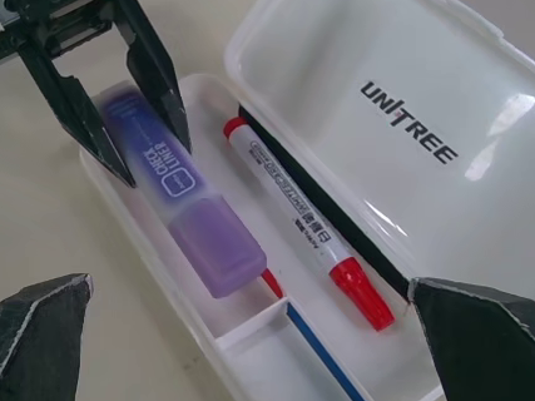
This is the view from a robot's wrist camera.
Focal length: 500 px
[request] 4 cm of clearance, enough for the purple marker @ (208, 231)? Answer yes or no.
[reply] yes
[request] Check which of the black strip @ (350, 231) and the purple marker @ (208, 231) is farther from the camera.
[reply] The black strip, by depth.
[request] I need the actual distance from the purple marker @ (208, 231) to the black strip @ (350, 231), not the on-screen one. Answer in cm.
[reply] They're about 7.2 cm apart.
